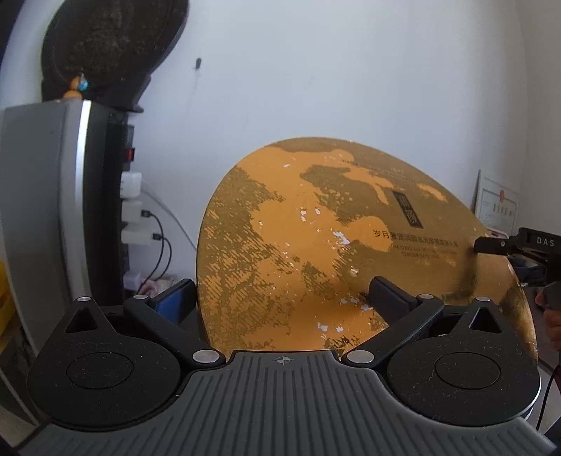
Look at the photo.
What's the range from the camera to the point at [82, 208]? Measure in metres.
around 0.34 metres

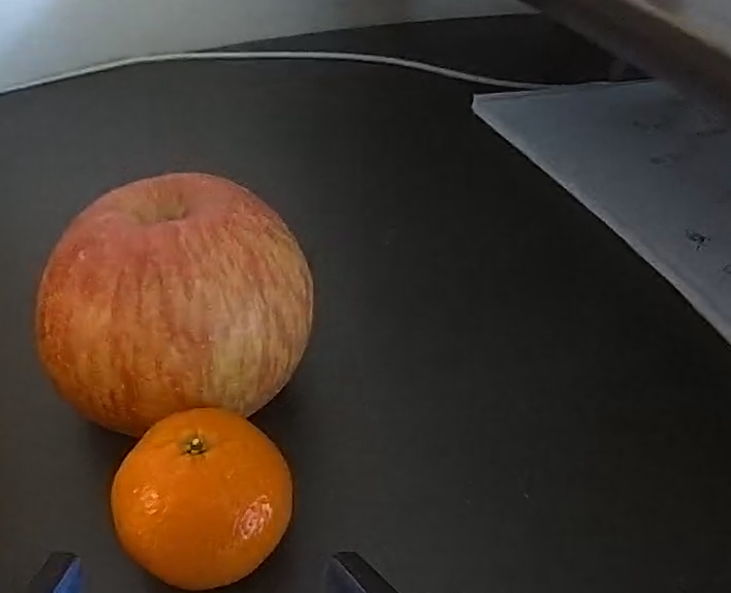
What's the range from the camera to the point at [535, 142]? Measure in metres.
around 0.38 metres

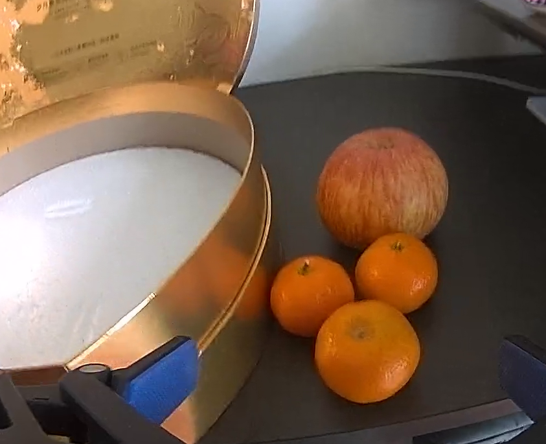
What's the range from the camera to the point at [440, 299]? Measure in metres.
around 0.26 metres

